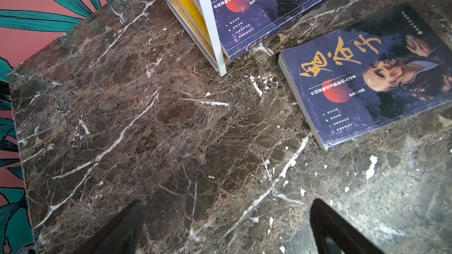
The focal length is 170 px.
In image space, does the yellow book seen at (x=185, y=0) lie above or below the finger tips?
above

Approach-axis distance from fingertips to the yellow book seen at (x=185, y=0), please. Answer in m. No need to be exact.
0.28

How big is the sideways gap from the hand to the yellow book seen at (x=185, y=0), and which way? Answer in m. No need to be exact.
left by 0.07

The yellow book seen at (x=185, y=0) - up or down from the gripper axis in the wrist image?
up

